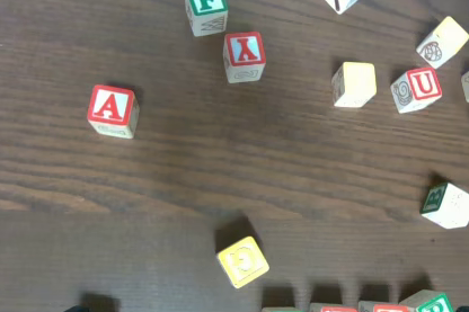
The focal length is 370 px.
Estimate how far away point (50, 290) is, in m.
0.277
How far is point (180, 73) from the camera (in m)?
0.324
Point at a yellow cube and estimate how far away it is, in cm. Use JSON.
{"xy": [354, 78], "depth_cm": 32.0}
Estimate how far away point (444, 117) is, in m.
0.369
